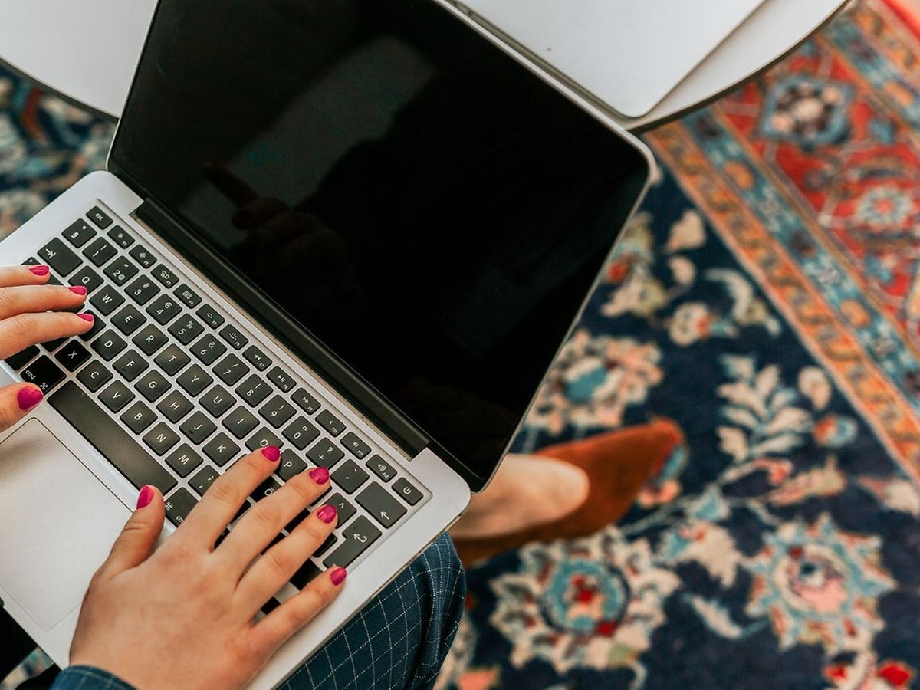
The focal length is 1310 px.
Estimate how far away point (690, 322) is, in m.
1.21
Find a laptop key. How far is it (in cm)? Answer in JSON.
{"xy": [110, 438], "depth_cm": 77.6}
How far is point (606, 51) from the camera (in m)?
0.84
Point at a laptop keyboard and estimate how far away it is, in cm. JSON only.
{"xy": [198, 391], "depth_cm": 78.7}
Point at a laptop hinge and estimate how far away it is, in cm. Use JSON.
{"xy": [288, 332], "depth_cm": 79.9}
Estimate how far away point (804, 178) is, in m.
1.26
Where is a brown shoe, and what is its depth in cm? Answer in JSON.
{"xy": [606, 485], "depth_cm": 113.2}
